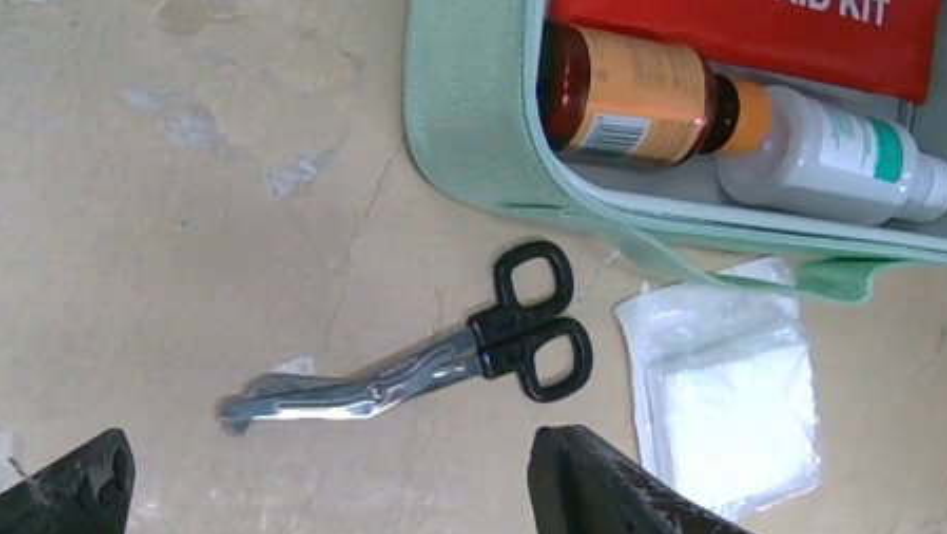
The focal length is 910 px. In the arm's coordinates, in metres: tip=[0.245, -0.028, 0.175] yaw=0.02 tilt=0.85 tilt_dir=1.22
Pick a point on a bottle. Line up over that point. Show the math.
Bottle: pixel (642, 110)
Where the gripper would land: (178, 340)
Gap right in the picture ≈ 0.143 m
Gap up in the picture ≈ 0.077 m
Picture right, in the arm's axes = (cos(yaw), sin(yaw)) = (cos(0.02), sin(0.02)) = (1.000, 0.020)
Picture up, in the arm's axes = (-sin(yaw), cos(yaw)) = (-0.020, 1.000)
Move = gap right × picture right + gap up × picture up = 0.143 × (1.000, 0.020) + 0.077 × (-0.020, 1.000) = (0.141, 0.080) m
Target = tip + move = (0.245, -0.028) + (0.141, 0.080) = (0.386, 0.052) m
Length of the move = √(0.141² + 0.080²) = 0.162 m
Lined up before the move (within 0.02 m)? 0.162 ≥ 0.02, so no
